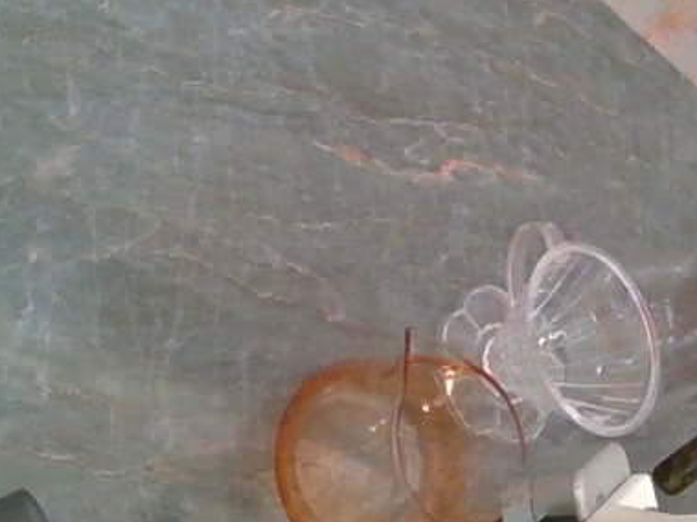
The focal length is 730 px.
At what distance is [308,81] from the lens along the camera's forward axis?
43.5 cm

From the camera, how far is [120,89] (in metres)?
0.367

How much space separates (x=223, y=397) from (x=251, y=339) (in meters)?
0.033

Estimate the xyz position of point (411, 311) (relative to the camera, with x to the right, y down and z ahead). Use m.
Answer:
(0.037, 0.030, 0.422)

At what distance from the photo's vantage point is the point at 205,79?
396mm

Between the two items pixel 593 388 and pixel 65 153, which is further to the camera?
pixel 593 388

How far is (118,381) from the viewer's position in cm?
32.0

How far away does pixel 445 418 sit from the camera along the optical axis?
405 millimetres

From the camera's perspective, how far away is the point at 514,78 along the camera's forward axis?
0.548m

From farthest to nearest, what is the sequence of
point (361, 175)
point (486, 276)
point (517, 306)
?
point (486, 276) > point (361, 175) > point (517, 306)

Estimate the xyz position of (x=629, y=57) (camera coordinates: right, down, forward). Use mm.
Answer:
(257, -186, 656)

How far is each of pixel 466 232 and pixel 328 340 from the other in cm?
13.4

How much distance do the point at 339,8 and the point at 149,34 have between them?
133 millimetres

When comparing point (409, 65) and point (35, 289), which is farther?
point (409, 65)

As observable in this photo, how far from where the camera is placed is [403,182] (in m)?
0.451

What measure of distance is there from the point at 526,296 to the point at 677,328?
4.95 inches

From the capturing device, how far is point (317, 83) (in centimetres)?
43.8
